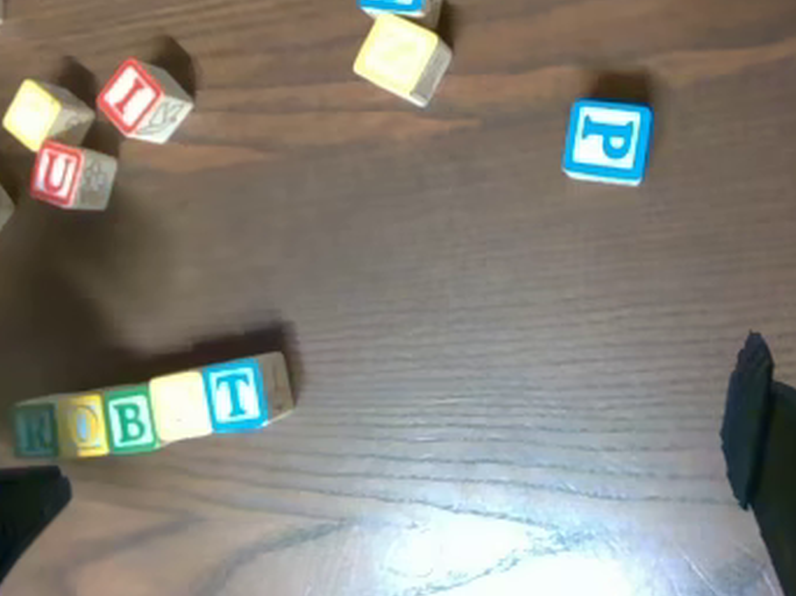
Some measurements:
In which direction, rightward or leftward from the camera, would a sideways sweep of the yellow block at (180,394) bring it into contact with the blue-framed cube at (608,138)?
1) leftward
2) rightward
2)
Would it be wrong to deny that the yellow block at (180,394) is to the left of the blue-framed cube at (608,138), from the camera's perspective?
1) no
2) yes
2)
